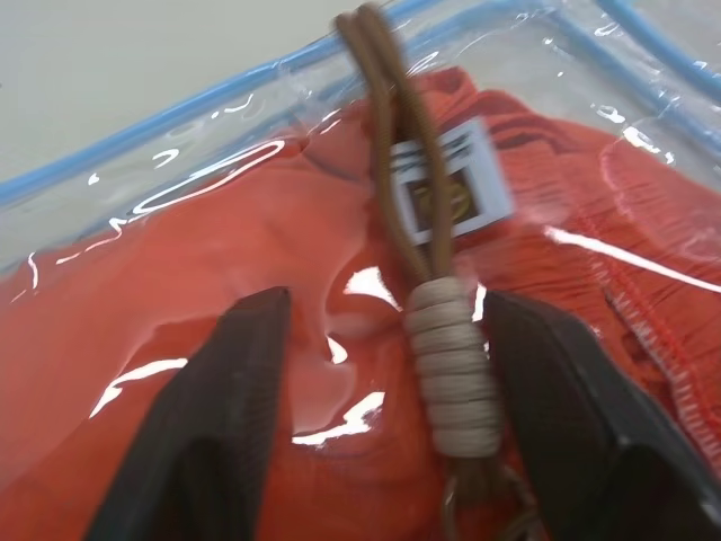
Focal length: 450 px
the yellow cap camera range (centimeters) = no yellow cap in this image
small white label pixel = column 451, row 191
